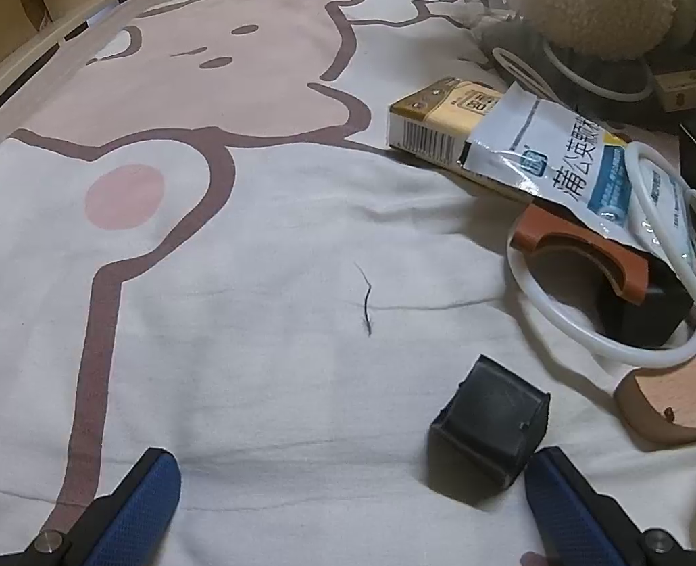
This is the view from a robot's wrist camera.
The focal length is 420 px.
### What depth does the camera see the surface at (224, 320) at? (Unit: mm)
127 mm

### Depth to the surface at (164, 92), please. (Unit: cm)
23.5 cm

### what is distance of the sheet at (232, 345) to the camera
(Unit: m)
0.121 m

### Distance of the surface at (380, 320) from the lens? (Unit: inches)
5.0 in

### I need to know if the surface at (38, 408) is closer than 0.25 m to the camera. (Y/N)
Y

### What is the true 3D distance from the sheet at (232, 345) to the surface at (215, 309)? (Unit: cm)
1.6 cm

